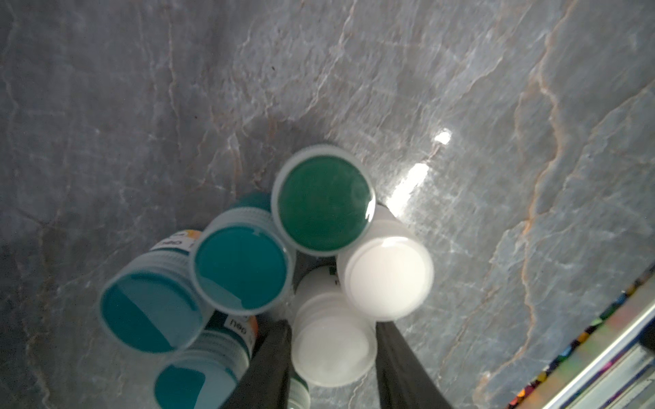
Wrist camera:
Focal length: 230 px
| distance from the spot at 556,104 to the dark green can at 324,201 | 4.5 in |
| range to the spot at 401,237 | 3.1 in |
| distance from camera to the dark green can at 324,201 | 2.8 in |
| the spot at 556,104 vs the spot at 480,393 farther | The spot at 480,393 |
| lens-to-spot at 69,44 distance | 3.2 in |
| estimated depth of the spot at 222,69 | 3.4 in |
